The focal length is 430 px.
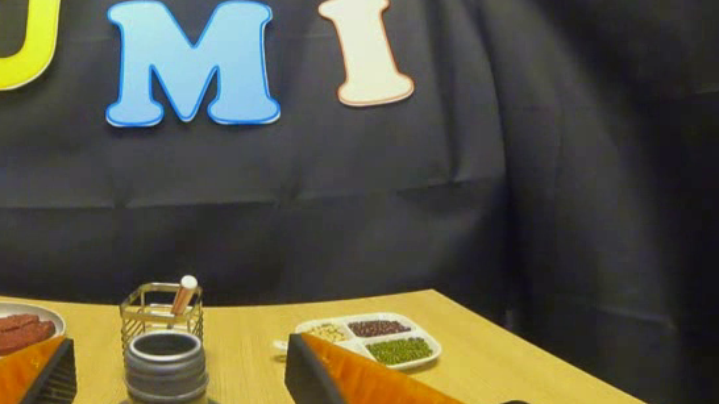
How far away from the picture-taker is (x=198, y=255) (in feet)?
2.374

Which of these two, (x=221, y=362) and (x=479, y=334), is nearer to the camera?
(x=221, y=362)

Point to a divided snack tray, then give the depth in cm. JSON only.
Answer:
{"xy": [373, 340], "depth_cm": 49.0}

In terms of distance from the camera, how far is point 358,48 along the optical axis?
0.838 meters

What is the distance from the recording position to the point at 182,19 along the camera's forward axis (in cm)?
71.6

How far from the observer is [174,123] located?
0.710 metres

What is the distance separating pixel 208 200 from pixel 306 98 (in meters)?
0.289

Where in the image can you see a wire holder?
(162,312)

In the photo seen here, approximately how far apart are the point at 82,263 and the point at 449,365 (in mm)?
630

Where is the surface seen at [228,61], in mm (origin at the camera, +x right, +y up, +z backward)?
(-233, 306, -746)

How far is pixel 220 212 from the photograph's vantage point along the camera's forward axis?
73.8 cm

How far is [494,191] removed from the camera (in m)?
0.863

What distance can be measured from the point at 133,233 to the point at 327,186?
368mm

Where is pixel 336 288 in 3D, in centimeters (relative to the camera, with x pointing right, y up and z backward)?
(-3.6, -18.7, -81.1)

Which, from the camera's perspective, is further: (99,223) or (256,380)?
(99,223)

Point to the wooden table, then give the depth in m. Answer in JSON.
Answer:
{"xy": [518, 384], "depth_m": 0.402}

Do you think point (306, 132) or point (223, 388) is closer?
point (223, 388)

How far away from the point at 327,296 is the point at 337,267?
0.216 feet

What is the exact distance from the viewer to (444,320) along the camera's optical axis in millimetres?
607

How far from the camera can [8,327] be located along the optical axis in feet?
1.098
